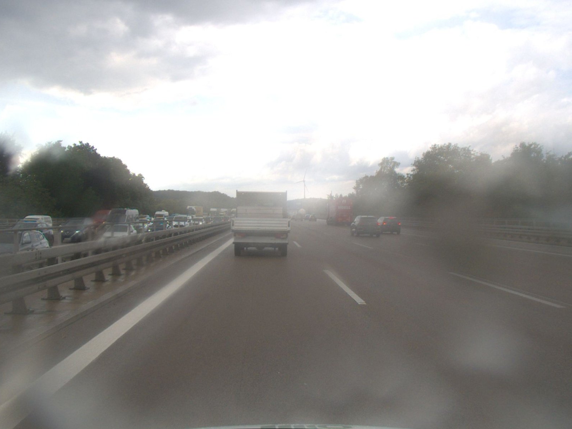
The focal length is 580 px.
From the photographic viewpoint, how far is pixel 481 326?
817 centimetres

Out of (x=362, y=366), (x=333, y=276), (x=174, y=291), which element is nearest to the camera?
(x=362, y=366)

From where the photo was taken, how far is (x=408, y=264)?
18.7 metres

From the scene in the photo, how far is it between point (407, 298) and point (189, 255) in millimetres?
11197

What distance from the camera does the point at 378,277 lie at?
14.4 m

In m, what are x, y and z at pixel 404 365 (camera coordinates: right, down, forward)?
(1.23, 1.49, 6.00)

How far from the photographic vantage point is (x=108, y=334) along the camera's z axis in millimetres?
7273

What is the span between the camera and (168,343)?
22.4 feet

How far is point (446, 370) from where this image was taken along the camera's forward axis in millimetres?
5817

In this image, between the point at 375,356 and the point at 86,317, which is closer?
the point at 375,356

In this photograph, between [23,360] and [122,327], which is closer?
[23,360]

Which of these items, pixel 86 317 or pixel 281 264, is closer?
pixel 86 317

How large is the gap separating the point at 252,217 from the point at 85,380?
50.2 feet

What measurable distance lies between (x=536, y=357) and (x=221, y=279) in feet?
27.8

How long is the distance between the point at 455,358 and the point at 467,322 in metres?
2.25

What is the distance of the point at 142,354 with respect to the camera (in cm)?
635

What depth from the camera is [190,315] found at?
8818mm

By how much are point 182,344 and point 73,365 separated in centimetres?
141

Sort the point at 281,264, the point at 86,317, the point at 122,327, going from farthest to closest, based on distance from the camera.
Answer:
1. the point at 281,264
2. the point at 86,317
3. the point at 122,327

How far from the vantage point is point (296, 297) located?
10716 mm

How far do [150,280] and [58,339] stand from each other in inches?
247

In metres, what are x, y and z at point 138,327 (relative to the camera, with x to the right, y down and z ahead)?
(-2.00, 1.46, 7.80)

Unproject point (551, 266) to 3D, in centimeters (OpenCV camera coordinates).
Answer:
(851, 158, 1865)
